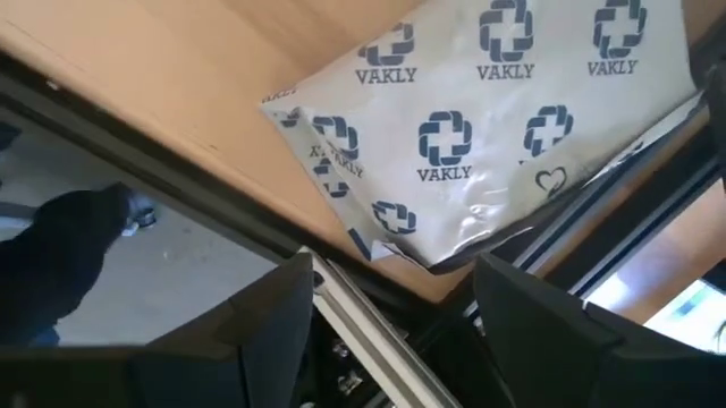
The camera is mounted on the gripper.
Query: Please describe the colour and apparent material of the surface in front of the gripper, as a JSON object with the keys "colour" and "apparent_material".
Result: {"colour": "light orange-brown", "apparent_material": "wood"}
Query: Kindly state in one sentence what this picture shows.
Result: The picture shows a close view past dark gripper fingers of a silvery-white packet with a repeated blue logo, lying on a wooden-looking surface, with a grey floor visible to the left.
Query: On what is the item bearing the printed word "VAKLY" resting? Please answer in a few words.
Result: On a wooden-looking surface
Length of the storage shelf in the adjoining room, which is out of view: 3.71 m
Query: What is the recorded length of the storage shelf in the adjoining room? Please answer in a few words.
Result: 3.71 m
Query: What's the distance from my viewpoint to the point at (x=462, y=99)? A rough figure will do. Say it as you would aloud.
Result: One hundred forty-eight millimetres.
